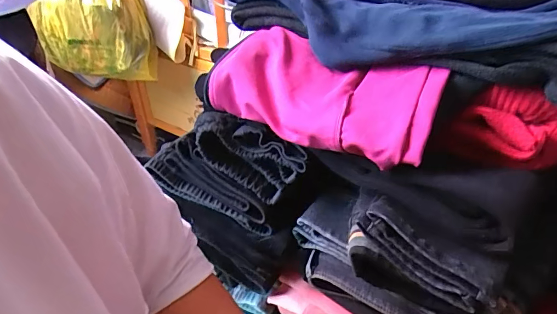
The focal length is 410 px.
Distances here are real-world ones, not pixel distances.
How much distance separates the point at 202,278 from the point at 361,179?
0.622ft

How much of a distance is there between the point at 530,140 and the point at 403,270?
0.603 ft

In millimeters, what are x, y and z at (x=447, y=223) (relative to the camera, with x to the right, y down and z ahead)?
(160, 63, 386)

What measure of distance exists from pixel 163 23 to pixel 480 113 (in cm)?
81.6

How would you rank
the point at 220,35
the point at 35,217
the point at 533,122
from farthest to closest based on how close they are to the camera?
the point at 220,35 → the point at 533,122 → the point at 35,217

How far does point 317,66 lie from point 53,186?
34.5 cm

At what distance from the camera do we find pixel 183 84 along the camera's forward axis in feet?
3.74

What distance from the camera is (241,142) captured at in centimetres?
48.1

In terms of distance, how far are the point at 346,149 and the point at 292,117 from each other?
7.0 centimetres

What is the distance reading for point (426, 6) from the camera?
1.526 feet

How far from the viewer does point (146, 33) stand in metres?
0.98

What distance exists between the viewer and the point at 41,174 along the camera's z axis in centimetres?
19.0

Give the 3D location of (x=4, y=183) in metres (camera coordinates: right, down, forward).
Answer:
(-0.120, 0.012, 0.178)

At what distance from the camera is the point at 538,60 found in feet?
1.27

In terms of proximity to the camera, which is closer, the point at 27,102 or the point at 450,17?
the point at 27,102

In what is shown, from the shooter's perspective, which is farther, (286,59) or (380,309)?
(286,59)

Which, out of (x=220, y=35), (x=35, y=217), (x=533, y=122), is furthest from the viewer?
(x=220, y=35)

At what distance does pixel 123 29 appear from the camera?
0.94m

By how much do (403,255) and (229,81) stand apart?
26.1 centimetres

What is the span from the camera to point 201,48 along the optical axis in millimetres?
1016

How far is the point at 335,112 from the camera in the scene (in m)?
0.41

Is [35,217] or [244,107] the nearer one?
[35,217]

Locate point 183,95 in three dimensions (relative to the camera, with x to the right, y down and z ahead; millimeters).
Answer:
(-271, -177, 1168)
